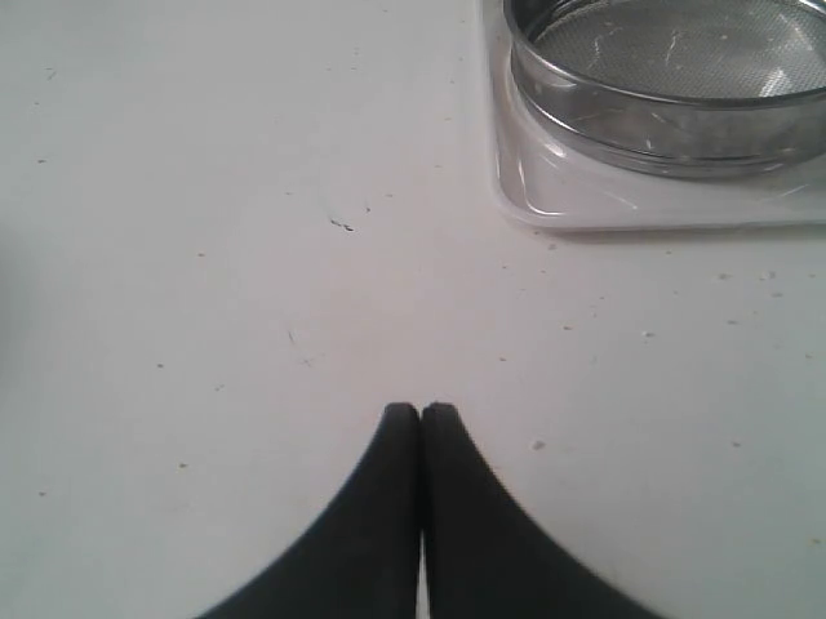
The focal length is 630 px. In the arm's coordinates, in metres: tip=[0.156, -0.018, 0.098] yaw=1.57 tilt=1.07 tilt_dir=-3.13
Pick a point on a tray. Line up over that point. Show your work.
Tray: pixel (554, 195)
Spot straight below the gripper: (420, 603)
Gap right in the image ≈ 0.068 m
Gap up in the image ≈ 0.188 m
Image right, in the arm's axes = (cos(yaw), sin(yaw)) = (cos(1.57), sin(1.57)) = (0.001, 1.000)
Image up, in the arm's axes = (-sin(yaw), cos(yaw)) = (-1.000, 0.001)
Move = gap right × image right + gap up × image up = 0.068 × (0.001, 1.000) + 0.188 × (-1.000, 0.001) = (-0.188, 0.068) m
Goal = tip + move = (0.156, -0.018) + (-0.188, 0.068) = (-0.032, 0.050) m
Distance to move = √((-0.188)² + 0.068²) = 0.200 m
Lined up already (within 0.02 m)? 0.200 ≥ 0.02, so no
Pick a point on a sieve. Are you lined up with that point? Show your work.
Sieve: pixel (671, 78)
Spot straight below the gripper: (420, 603)
Gap right in the image ≈ 0.150 m
Gap up in the image ≈ 0.285 m
Image right, in the arm's axes = (cos(yaw), sin(yaw)) = (cos(1.57), sin(1.57)) = (0.001, 1.000)
Image up, in the arm's axes = (-sin(yaw), cos(yaw)) = (-1.000, 0.001)
Move = gap right × image right + gap up × image up = 0.150 × (0.001, 1.000) + 0.285 × (-1.000, 0.001) = (-0.285, 0.150) m
Goal = tip + move = (0.156, -0.018) + (-0.285, 0.150) = (-0.129, 0.132) m
Distance to move = √((-0.285)² + 0.150²) = 0.322 m
Lined up (within 0.02 m)? 0.322 ≥ 0.02, so no
